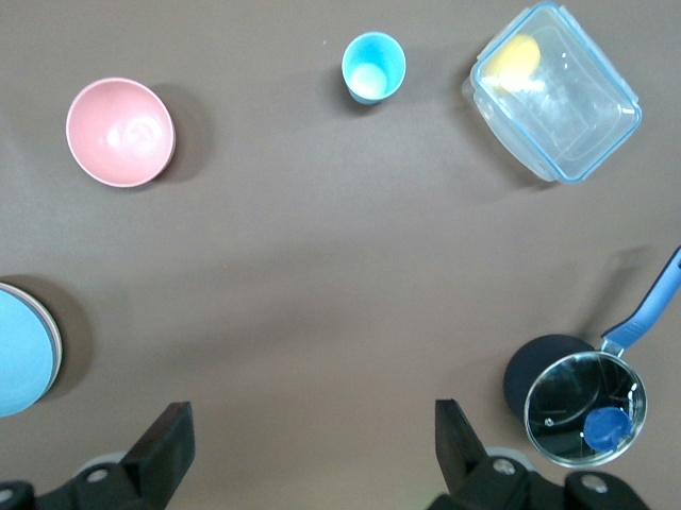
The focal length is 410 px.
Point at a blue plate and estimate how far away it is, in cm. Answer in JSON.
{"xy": [18, 353], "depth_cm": 59.6}
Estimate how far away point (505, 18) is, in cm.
56.0
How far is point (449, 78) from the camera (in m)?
0.57
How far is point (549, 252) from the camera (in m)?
0.61
